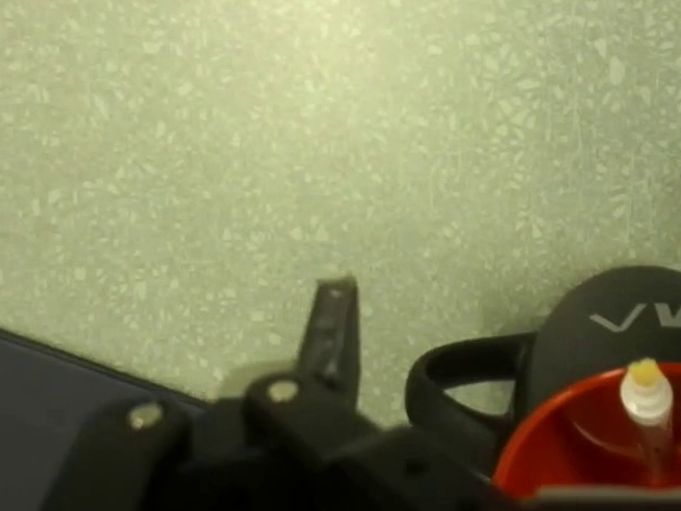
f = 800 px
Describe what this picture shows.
A dark gripper reaches over a pale speckled surface, with a red container holding a white item with a yellow tip and a dark object with a handle at the lower right, and a dark flat panel at the lower left.

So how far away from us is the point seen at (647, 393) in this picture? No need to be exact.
I'd estimate 162 mm.

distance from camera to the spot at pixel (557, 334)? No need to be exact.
I'd say 222 mm.

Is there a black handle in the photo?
Yes, there is a curved black handle near the lower right.

